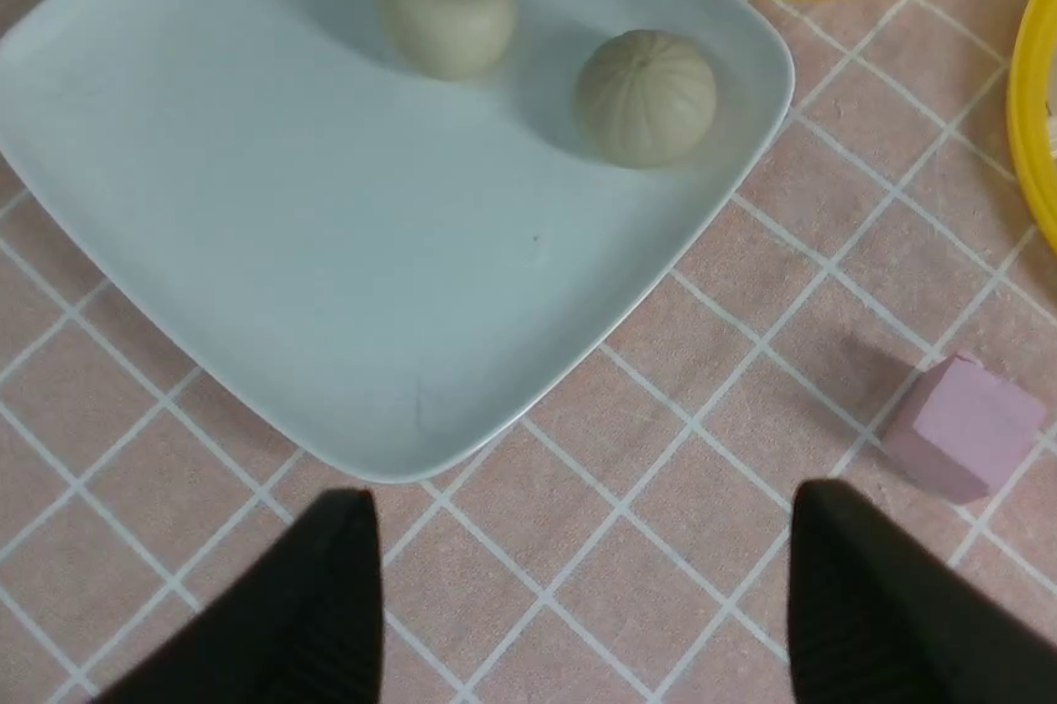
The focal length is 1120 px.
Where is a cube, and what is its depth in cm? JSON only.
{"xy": [963, 428], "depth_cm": 37.0}
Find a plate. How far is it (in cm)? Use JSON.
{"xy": [360, 224], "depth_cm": 42.1}
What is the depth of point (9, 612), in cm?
37.4
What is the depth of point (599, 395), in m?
0.406
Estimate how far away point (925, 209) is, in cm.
43.2
